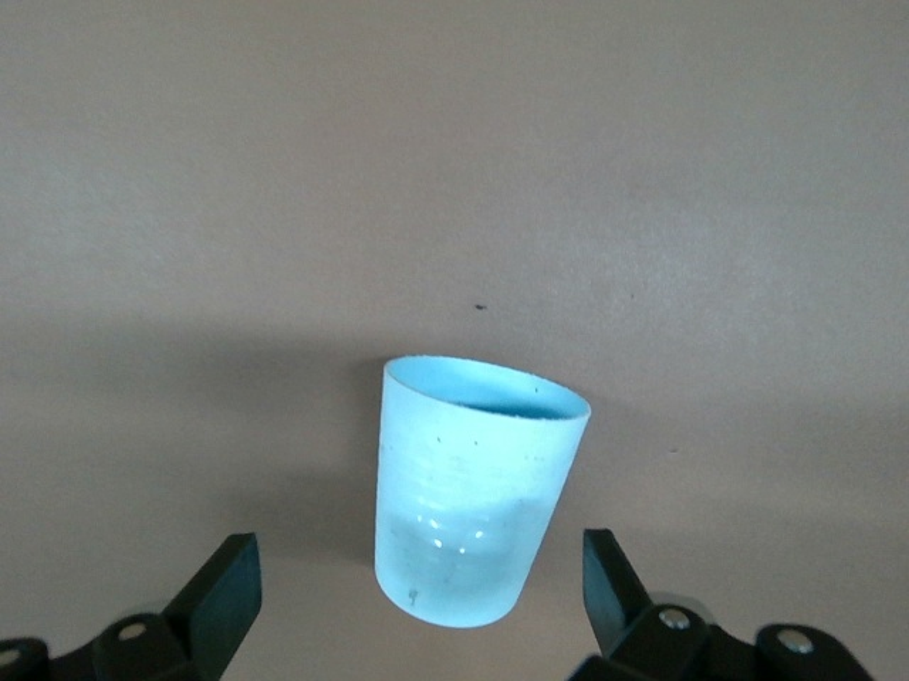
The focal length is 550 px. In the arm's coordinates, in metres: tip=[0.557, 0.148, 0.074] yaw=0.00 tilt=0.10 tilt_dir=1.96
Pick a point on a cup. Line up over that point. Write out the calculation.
Cup: at (476, 490)
Going straight down, the gripper lands at: (425, 528)
Error right in the picture ~ 0.016 m
Error up in the picture ~ 0.014 m
Picture right, in the arm's axes = (cos(yaw), sin(yaw)) = (cos(0.00), sin(0.00)) = (1.000, 0.000)
Picture up, in the arm's axes = (-sin(yaw), cos(yaw)) = (0.000, 1.000)
Move = error right * picture right + error up * picture up = 0.016 * (1.000, 0.000) + 0.014 * (0.000, 1.000) = (0.016, 0.014) m
New position = tip + move = (0.557, 0.148) + (0.016, 0.014) = (0.573, 0.162) m
Distance to move = sqrt(0.016**2 + 0.014**2) = 0.021 m
Lined up already (within 0.02 m)? 0.021 >= 0.02, so no
